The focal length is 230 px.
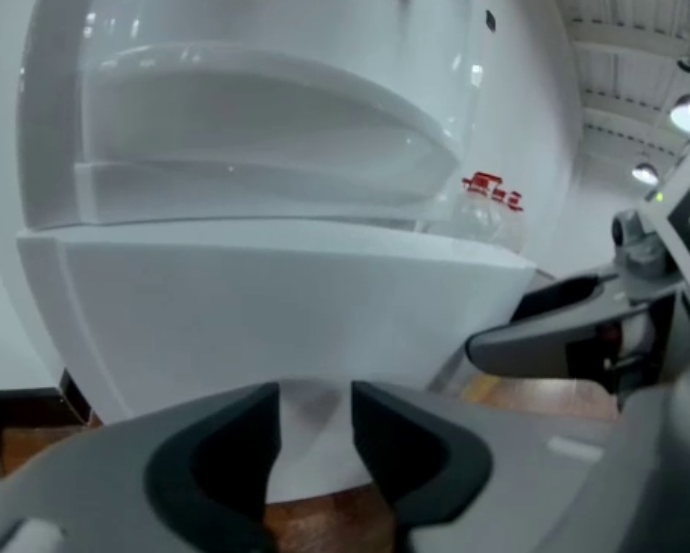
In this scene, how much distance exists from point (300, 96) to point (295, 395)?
127 millimetres

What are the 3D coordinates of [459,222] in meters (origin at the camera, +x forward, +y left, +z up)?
(0.773, -0.406, 0.184)

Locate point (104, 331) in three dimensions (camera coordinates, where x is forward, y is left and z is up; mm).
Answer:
(61, 97, -25)

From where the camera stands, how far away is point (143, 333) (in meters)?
0.068

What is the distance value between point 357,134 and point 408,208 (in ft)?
0.272

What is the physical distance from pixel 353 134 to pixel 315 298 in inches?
2.67

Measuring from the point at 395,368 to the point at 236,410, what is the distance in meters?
0.084

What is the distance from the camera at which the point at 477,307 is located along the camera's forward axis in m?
0.127

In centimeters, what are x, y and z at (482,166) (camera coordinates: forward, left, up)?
(102.9, -70.6, 53.6)

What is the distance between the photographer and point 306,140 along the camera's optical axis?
2.98 inches

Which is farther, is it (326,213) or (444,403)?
(326,213)

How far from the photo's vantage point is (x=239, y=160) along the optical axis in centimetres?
7.0

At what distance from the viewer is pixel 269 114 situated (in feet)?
0.201

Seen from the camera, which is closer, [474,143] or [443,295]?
[443,295]

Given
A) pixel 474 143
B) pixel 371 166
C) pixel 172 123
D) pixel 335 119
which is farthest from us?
pixel 474 143

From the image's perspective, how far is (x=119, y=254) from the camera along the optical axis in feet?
0.180

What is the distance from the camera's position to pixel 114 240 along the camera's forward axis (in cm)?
5.4

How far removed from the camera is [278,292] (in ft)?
0.275

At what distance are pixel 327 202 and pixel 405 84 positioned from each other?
12.3cm

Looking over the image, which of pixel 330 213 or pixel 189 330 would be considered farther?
pixel 330 213

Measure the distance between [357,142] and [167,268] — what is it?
8.9cm

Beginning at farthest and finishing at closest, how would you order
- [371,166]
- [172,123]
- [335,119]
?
[371,166]
[335,119]
[172,123]

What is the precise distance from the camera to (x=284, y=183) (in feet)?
0.287
